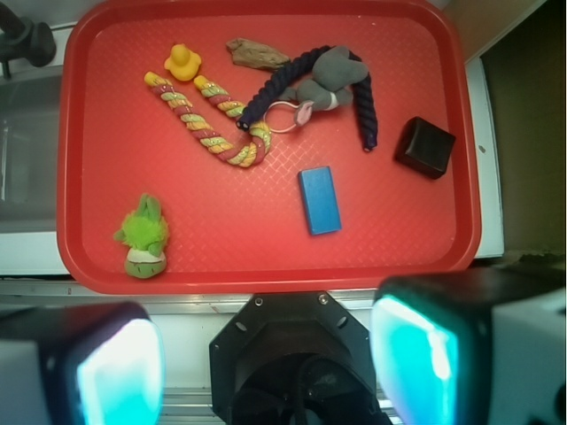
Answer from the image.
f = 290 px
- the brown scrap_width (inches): 1.0
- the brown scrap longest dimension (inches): 2.4
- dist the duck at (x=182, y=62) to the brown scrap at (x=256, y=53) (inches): 2.9
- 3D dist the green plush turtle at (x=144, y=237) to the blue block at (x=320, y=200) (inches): 6.6
